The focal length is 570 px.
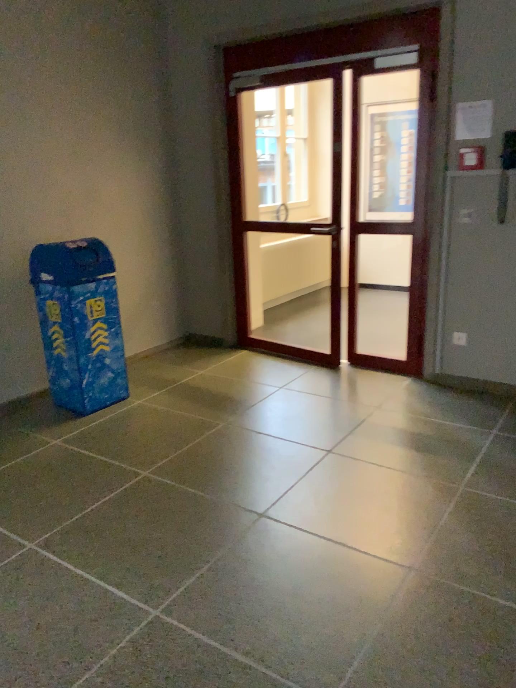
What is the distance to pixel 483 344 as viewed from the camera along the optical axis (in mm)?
3762

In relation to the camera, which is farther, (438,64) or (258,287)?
(258,287)

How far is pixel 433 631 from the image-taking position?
186cm

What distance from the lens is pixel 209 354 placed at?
4773 mm

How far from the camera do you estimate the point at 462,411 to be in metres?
3.53

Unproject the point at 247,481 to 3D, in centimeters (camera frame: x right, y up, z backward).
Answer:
(-5, -72, -282)

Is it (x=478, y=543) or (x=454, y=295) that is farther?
(x=454, y=295)

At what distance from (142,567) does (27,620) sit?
0.44 m

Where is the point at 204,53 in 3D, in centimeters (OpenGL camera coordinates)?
(-41, 222, -445)

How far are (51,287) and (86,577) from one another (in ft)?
6.24

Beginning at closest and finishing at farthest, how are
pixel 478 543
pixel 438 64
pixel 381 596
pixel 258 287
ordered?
pixel 381 596 < pixel 478 543 < pixel 438 64 < pixel 258 287

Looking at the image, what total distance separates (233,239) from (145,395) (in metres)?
1.57

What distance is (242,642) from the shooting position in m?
1.85

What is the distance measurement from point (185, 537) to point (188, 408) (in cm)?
138

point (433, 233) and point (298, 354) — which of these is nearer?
point (433, 233)

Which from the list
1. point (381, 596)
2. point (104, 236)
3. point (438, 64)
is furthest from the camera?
point (104, 236)

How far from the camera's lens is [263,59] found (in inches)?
165

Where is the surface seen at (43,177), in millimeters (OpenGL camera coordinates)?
(-1429, 1063, -3795)

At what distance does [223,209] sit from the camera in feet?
15.4

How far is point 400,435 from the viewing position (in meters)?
3.22

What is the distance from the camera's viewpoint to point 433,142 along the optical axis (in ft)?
11.9

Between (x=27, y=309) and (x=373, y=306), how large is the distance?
105 inches

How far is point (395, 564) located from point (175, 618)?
85 centimetres
